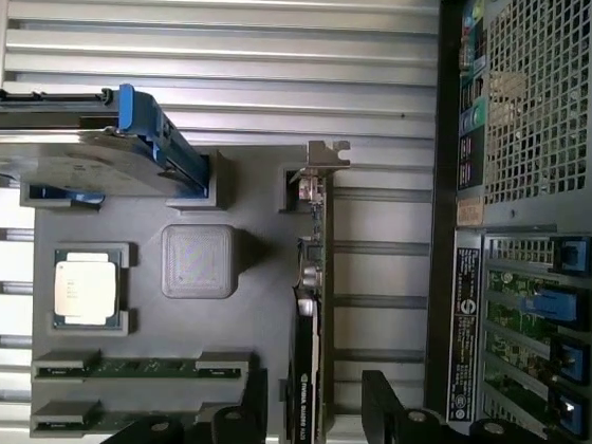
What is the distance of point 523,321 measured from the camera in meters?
0.236

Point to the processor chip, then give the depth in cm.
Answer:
(86, 289), 28.1 cm

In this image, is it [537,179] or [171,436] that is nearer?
[171,436]

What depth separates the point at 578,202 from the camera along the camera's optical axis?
0.558 feet

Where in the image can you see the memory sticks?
[139, 368]

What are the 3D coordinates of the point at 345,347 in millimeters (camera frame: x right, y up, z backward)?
(36, -92, -307)

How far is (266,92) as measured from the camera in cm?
31.4

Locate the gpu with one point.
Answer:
[308, 315]

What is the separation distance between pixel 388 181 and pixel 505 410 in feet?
0.552

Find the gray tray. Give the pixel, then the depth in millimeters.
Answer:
(255, 315), 300 millimeters

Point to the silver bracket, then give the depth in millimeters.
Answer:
(324,162), 184 millimeters

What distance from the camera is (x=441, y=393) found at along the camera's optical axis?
29.1 cm

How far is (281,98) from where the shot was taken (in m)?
0.314

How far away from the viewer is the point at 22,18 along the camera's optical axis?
0.313m

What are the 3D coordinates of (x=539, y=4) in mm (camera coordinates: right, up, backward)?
(119, 106, -205)

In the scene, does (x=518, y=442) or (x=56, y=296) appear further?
(x=56, y=296)

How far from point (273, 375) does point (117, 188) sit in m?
0.168

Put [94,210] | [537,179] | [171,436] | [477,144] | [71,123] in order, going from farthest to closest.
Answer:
[94,210] → [477,144] → [537,179] → [71,123] → [171,436]

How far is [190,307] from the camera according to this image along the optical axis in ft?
0.978

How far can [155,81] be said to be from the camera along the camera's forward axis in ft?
1.030

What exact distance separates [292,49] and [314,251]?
17.0cm

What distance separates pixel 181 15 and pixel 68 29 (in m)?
0.088
